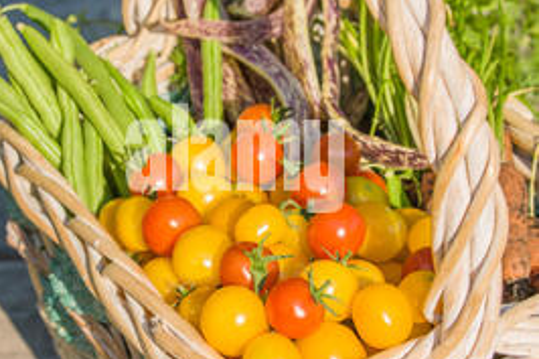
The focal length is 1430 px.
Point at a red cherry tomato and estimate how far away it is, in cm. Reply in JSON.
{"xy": [167, 224], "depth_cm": 61.4}
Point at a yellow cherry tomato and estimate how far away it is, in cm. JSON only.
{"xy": [232, 319], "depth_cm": 55.8}
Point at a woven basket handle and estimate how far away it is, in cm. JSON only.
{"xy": [408, 37], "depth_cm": 50.8}
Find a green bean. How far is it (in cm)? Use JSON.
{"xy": [213, 59], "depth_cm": 69.3}
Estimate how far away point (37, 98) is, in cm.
67.9
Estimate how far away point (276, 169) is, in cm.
65.3
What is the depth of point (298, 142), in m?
0.66
